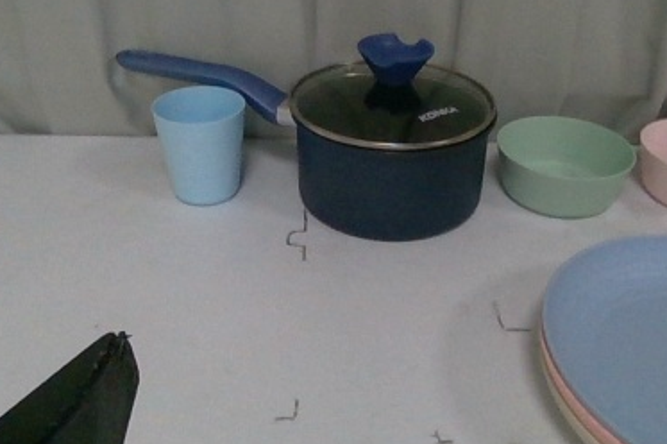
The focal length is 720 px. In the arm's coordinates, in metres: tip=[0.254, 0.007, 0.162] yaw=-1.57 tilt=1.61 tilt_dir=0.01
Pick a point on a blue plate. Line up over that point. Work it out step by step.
Blue plate: at (642, 312)
Spot straight below the gripper: below the picture
Gap right in the picture: about 0.199 m
Gap up in the picture: about 0.307 m
Picture right, in the arm's axes = (cos(yaw), sin(yaw)) = (cos(-1.57), sin(-1.57)) = (0.001, -1.000)
Picture up, in the arm's axes = (-sin(yaw), cos(yaw)) = (1.000, 0.001)
Move = gap right * picture right + gap up * picture up = 0.199 * (0.001, -1.000) + 0.307 * (1.000, 0.001) = (0.307, -0.199) m
Goal = tip + move = (0.254, 0.007) + (0.307, -0.199) = (0.561, -0.192) m
Distance to move = sqrt(0.307^2 + (-0.199)^2) = 0.366 m
Already lined up (within 0.02 m)? 0.366 >= 0.02, so no
